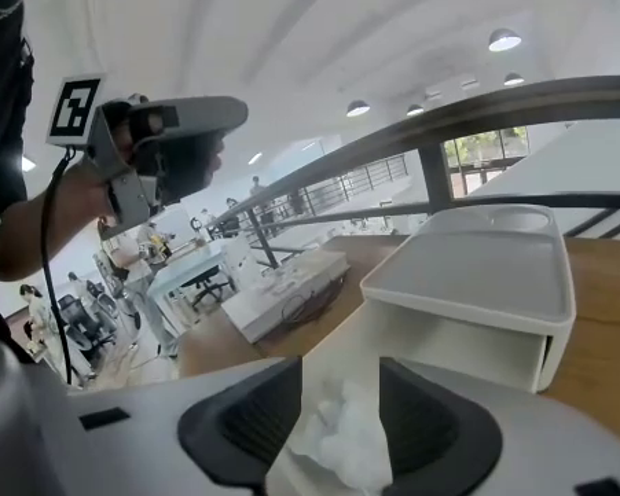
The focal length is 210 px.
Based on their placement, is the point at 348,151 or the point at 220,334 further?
the point at 348,151

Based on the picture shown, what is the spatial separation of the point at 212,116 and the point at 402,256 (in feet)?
0.856

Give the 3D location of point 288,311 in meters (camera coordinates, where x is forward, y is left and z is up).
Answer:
(0.398, 0.045, -0.124)

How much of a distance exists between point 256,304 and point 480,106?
62.8cm

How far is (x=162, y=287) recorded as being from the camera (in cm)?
131.5

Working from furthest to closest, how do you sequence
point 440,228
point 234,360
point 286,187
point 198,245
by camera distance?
point 198,245
point 286,187
point 234,360
point 440,228

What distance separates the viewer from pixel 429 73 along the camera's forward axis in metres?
4.402

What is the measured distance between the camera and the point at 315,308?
0.396m

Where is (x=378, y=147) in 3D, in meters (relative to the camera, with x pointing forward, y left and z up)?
(0.534, -0.188, 0.287)

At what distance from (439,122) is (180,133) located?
49.3cm

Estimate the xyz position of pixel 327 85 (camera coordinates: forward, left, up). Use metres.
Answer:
(4.770, -0.362, 4.357)

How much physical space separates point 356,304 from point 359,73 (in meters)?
6.319

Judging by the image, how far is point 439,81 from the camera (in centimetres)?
465.5

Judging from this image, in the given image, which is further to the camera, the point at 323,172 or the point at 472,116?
the point at 323,172

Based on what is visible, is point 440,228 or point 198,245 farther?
point 198,245

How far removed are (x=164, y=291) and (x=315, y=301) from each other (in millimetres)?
1388

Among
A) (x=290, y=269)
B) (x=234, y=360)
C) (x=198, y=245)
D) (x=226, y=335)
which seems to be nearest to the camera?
(x=234, y=360)

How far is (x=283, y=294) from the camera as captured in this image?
0.416 meters

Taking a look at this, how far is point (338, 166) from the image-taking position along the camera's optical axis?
70.0 centimetres

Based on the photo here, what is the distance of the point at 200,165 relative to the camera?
0.670 ft

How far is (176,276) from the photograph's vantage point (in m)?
1.363

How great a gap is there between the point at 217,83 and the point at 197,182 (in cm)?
527.6

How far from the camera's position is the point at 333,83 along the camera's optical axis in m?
4.705
